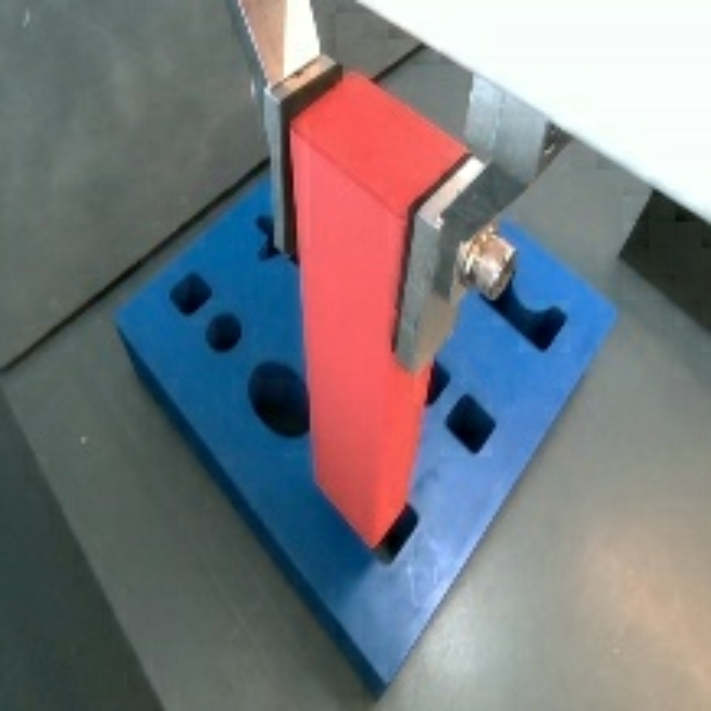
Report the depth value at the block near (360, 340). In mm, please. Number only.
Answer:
154
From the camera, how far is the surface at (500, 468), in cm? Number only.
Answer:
28.5
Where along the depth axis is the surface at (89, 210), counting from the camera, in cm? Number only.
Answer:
37.1
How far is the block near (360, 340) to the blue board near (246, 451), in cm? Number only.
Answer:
14.6
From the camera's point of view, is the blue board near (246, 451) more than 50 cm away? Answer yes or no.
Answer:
No.
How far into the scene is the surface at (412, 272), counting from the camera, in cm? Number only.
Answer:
12.4
